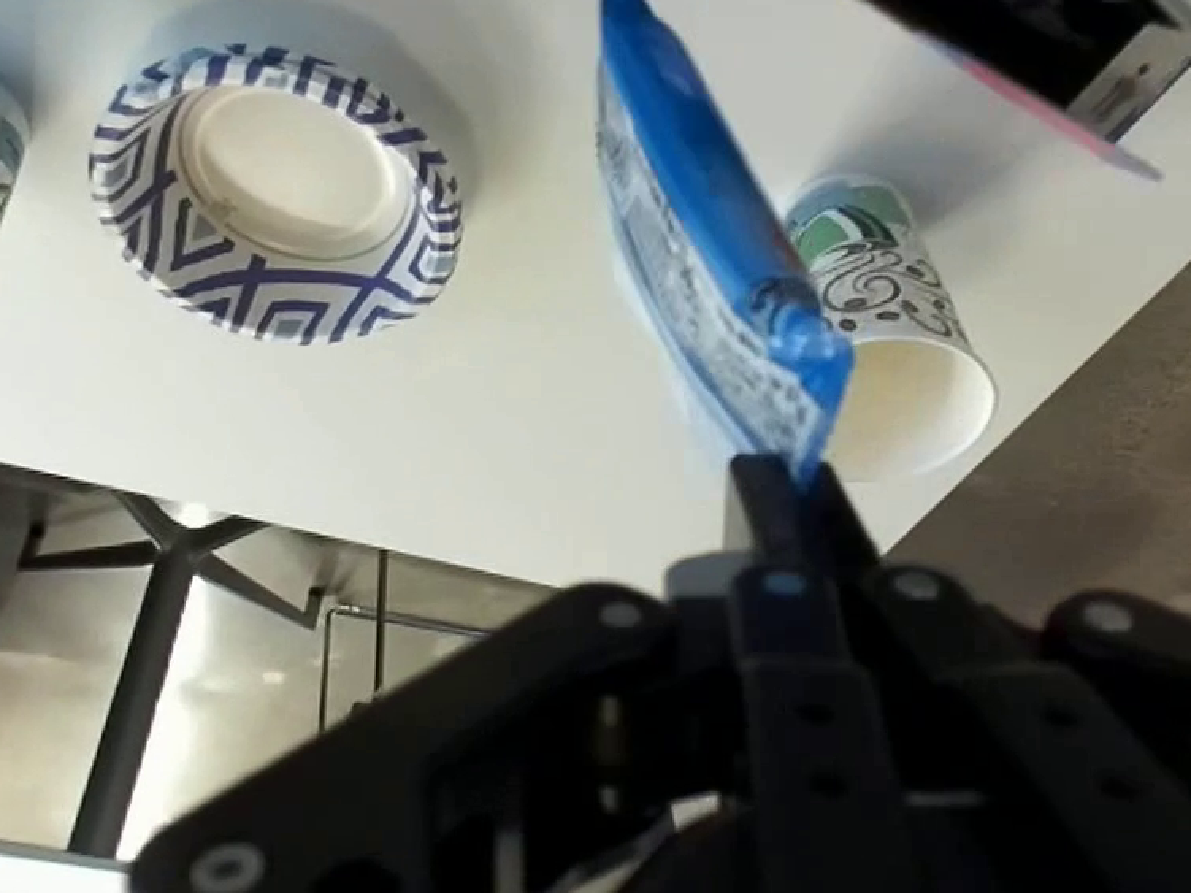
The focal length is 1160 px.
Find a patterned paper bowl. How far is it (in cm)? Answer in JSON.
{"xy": [367, 268], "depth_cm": 53.3}
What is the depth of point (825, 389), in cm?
15.0
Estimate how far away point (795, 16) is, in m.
0.447
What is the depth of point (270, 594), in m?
2.169
